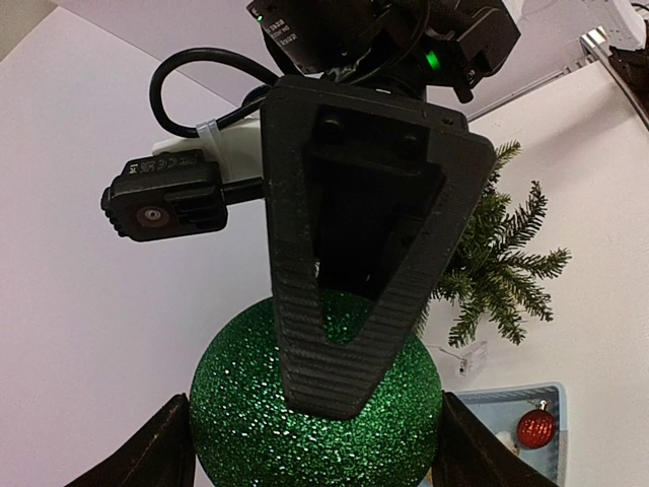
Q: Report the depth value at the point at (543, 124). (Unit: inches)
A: 22.1 in
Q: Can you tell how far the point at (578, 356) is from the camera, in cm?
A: 38.0 cm
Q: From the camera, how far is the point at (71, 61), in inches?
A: 20.8 in
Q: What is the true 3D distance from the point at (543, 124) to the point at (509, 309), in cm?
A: 45.5 cm
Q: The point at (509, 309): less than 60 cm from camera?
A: yes
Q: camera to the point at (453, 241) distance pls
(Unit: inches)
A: 3.0 in
